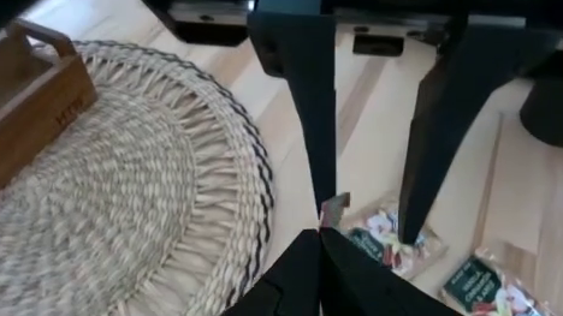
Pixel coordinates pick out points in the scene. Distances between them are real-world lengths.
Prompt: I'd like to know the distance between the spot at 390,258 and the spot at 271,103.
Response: 18.7 cm

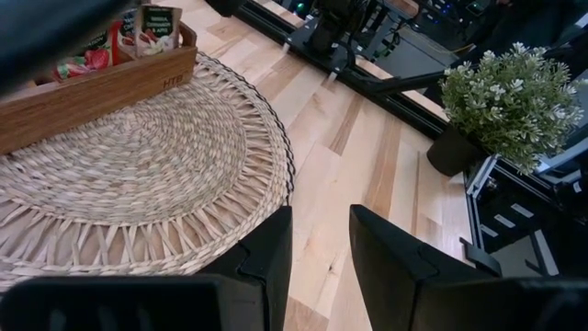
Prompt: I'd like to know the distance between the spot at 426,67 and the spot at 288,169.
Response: 343.7 cm

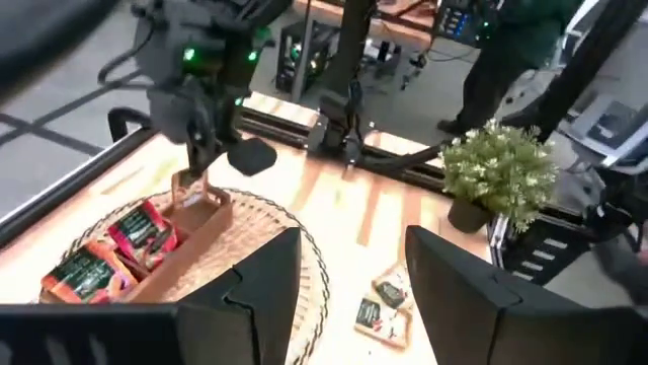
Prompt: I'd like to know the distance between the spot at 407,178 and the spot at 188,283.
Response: 48.3 cm

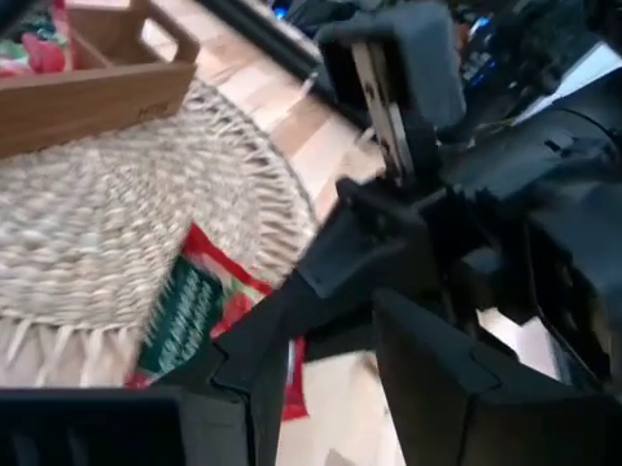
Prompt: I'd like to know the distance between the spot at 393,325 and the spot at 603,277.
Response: 6.8 cm

